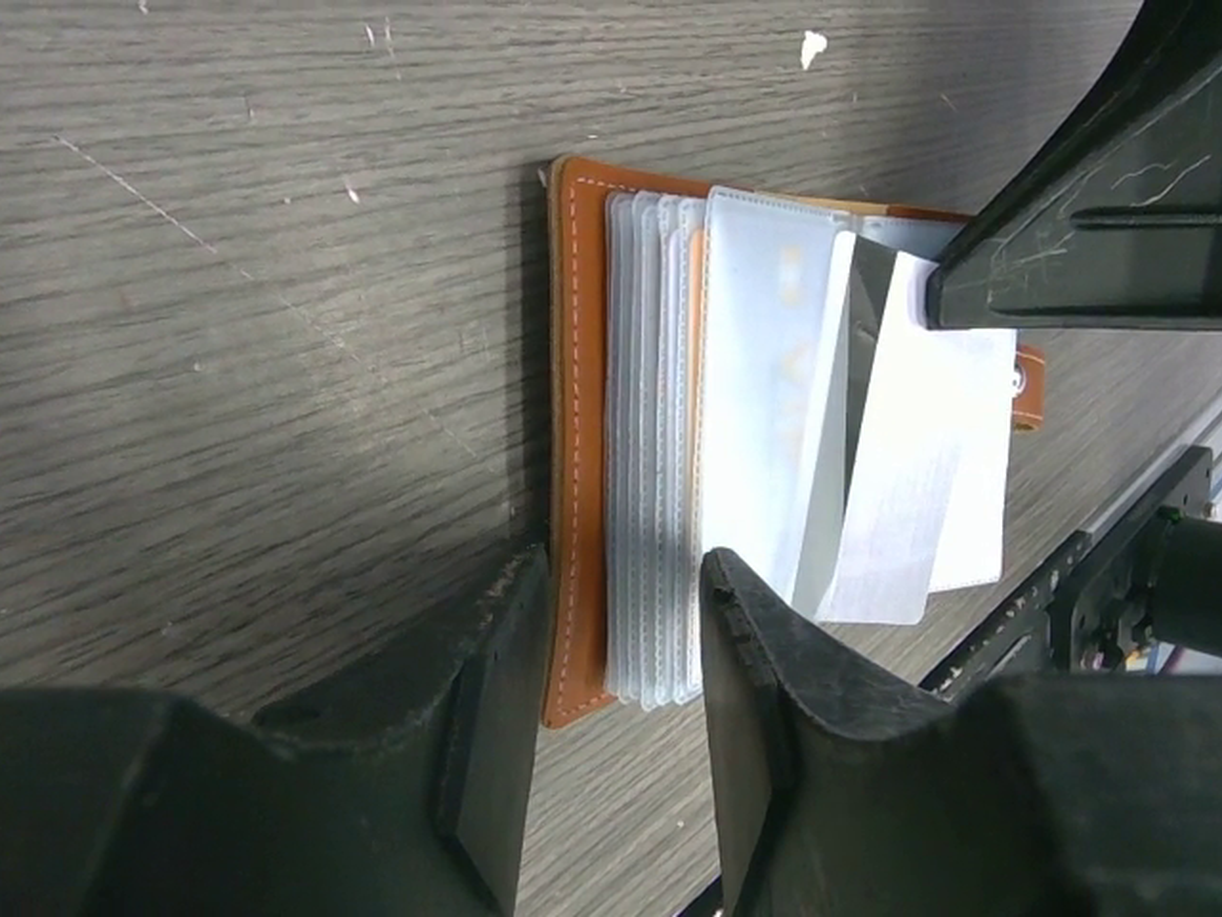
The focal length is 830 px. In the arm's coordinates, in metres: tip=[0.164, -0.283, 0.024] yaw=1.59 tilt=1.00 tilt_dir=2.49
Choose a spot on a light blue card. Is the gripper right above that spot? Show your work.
Light blue card: at (758, 383)
Where the gripper would land: (618, 562)
Offset right in the image ≈ 0.028 m
Offset up in the image ≈ 0.031 m
Image right, in the arm's axes = (cos(yaw), sin(yaw)) = (cos(1.59), sin(1.59)) = (-0.019, 1.000)
Image up, in the arm's axes = (-sin(yaw), cos(yaw)) = (-1.000, -0.019)
Move = offset right * image right + offset up * image up = 0.028 * (-0.019, 1.000) + 0.031 * (-1.000, -0.019) = (-0.032, 0.027) m
Target = tip + move = (0.164, -0.283) + (-0.032, 0.027) = (0.132, -0.256) m
Distance to move = sqrt((-0.032)^2 + 0.027^2) = 0.042 m
Lined up (within 0.02 m)? 0.042 >= 0.02, so no
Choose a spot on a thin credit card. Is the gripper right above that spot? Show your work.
Thin credit card: at (915, 461)
Where the gripper would land: (618, 562)
Offset right in the image ≈ 0.079 m
Offset up in the image ≈ 0.011 m
Image right, in the arm's axes = (cos(yaw), sin(yaw)) = (cos(1.59), sin(1.59)) = (-0.019, 1.000)
Image up, in the arm's axes = (-sin(yaw), cos(yaw)) = (-1.000, -0.019)
Move = offset right * image right + offset up * image up = 0.079 * (-0.019, 1.000) + 0.011 * (-1.000, -0.019) = (-0.013, 0.079) m
Target = tip + move = (0.164, -0.283) + (-0.013, 0.079) = (0.151, -0.204) m
Distance to move = sqrt((-0.013)^2 + 0.079^2) = 0.080 m
Lined up (within 0.02 m)? 0.080 >= 0.02, so no
